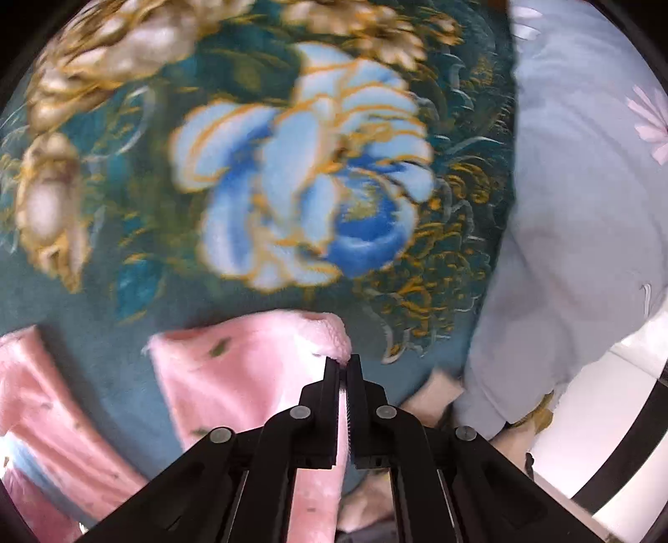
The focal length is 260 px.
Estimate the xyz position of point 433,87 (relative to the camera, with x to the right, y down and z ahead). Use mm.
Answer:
(94, -194, 178)

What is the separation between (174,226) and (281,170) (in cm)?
8.3

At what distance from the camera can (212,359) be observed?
0.515ft

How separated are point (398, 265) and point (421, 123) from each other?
0.441 feet

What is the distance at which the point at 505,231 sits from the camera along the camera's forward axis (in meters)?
0.266

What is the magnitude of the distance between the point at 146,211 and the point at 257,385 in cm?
14.5

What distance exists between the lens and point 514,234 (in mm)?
253

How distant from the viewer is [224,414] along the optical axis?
161 mm

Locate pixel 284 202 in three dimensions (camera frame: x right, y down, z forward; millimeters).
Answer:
(-37, -60, 170)

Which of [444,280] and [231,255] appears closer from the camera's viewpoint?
[231,255]

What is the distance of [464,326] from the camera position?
0.286 meters

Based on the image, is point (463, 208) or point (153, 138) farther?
point (463, 208)

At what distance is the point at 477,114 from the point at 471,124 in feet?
0.069

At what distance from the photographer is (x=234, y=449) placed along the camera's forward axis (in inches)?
2.42

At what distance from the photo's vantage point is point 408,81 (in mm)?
169

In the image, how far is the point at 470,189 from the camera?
0.228m

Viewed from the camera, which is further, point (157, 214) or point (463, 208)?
point (463, 208)

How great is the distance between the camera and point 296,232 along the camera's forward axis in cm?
18.0

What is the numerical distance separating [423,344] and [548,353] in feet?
0.662

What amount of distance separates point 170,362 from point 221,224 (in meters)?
0.104

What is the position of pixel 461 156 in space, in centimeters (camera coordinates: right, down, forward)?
(12.5, -13.3, 21.2)
